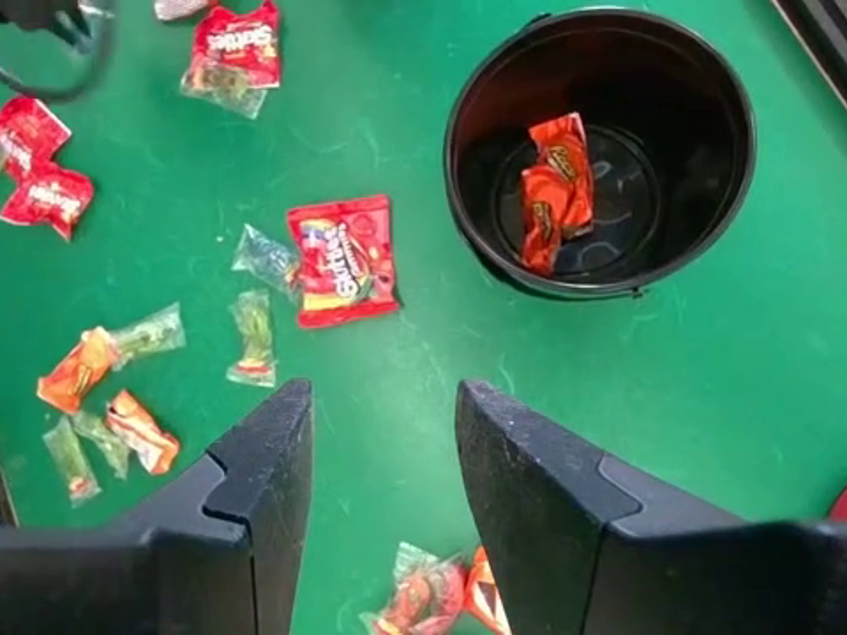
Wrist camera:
**Question:** If the end effector wanted to touch the orange-red candy packet @ (556, 179), how should it shift along each of its own axes? Roughly is fine.
**Answer:** Looks like 13 cm right, 1 cm up and 28 cm forward.

**Question:** From the tips of the fingers, how far forward along the approach axis is the red packet @ (341, 230)? Roughly is fine.
**Answer:** 34 cm forward.

**Question:** How far off are the gripper fingertips from the black cup? Roughly is fine.
**Answer:** The black cup is 31 cm away.

